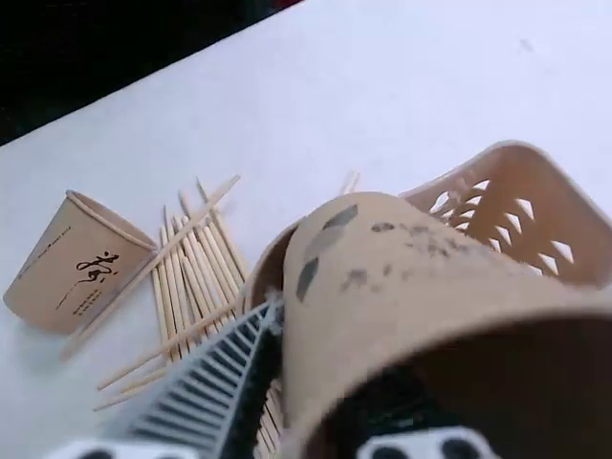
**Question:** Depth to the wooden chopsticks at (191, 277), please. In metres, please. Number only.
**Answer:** 0.320

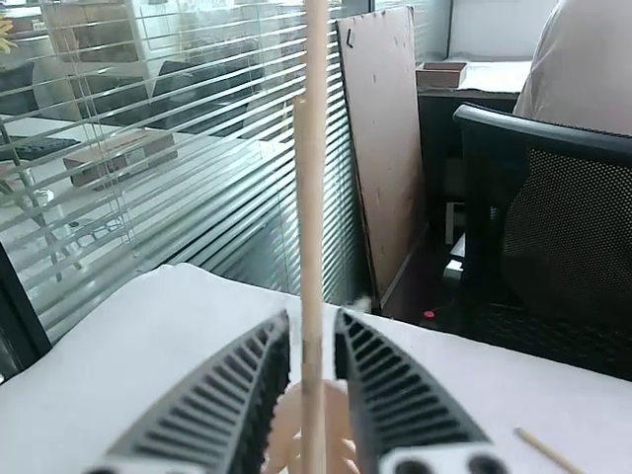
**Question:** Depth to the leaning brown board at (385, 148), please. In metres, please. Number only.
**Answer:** 1.200

